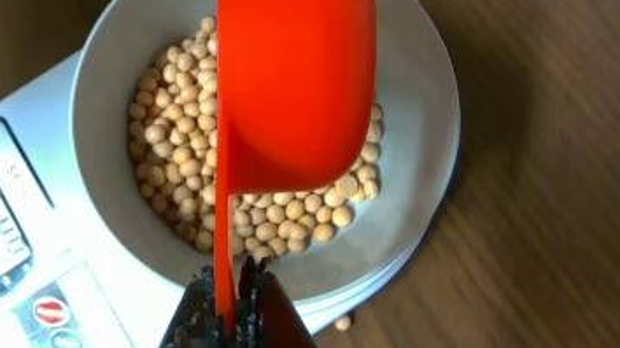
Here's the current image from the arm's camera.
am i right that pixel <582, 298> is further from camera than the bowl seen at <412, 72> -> yes
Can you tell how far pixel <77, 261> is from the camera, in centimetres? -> Close to 22.4 cm.
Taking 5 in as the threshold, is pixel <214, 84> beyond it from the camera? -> yes
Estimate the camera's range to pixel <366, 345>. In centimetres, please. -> Maybe 24.9 cm.
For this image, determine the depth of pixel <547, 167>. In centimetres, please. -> It's about 26.4 cm away.
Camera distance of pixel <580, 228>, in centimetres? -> Looks like 26.2 cm.
